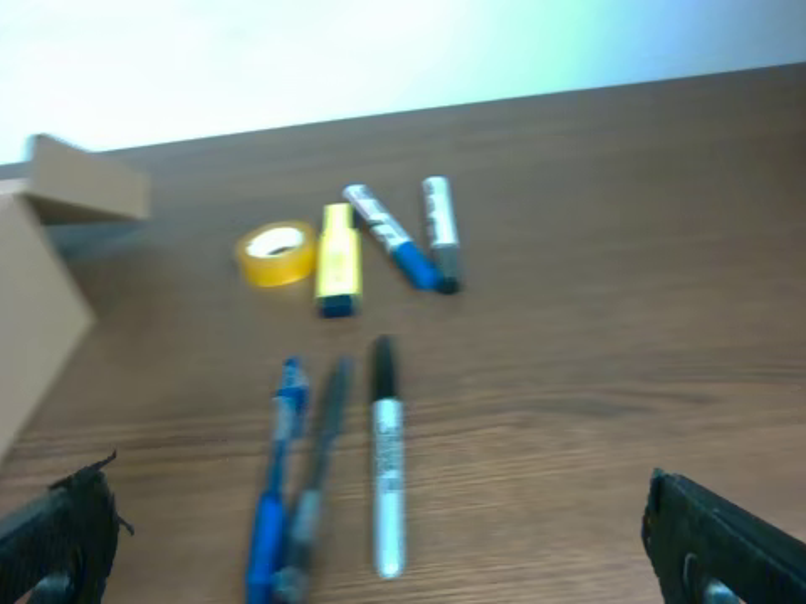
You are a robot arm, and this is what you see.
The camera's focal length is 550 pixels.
Find: distance between gripper tips and the blue-capped marker @ (410, 259).
Answer: 0.283m
